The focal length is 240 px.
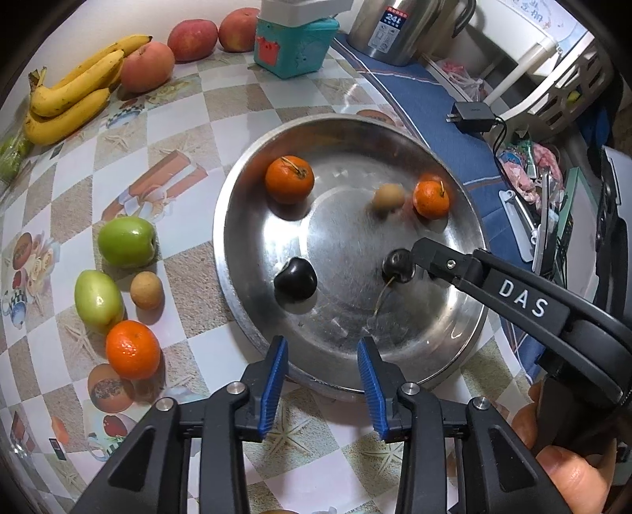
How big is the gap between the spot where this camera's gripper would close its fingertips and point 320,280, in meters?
0.060

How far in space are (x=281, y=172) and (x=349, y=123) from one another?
0.088 meters

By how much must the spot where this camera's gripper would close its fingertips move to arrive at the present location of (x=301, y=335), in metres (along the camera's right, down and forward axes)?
(-0.013, 0.005, 0.035)

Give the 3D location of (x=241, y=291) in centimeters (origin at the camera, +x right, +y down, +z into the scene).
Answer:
(-4.6, 0.8, 13.9)

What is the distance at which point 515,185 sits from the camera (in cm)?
27.8

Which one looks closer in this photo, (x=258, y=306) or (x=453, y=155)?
(x=258, y=306)

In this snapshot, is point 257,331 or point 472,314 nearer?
point 257,331

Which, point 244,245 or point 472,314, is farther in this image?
point 472,314

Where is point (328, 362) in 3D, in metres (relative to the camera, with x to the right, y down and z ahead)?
(0.006, 0.057, 0.158)

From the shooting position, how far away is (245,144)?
18.6 cm

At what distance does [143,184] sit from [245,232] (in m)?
0.112

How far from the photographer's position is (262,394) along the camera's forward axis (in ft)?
0.240

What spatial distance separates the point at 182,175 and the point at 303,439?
0.760 feet

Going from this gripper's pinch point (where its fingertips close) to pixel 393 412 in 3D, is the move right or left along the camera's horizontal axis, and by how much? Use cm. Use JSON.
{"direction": "right", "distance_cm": 2.4}

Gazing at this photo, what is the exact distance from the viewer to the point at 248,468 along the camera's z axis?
13.5 cm

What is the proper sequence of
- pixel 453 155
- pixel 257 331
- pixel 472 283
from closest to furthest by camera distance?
1. pixel 472 283
2. pixel 257 331
3. pixel 453 155

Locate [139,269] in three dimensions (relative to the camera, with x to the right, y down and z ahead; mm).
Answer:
(-137, -7, 146)

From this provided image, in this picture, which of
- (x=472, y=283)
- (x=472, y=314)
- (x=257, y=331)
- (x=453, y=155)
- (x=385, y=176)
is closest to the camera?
(x=472, y=283)

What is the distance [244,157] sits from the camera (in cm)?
15.1

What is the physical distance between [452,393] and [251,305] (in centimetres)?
19.6

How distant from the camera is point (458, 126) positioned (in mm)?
283

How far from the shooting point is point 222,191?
0.142 meters

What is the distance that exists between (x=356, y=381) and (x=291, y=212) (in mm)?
133

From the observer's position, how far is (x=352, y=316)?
0.181 m

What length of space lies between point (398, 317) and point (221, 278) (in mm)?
139

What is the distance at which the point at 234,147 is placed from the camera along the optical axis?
0.183 m

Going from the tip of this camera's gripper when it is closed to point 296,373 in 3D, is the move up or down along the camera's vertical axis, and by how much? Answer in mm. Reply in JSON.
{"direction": "down", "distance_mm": 20}
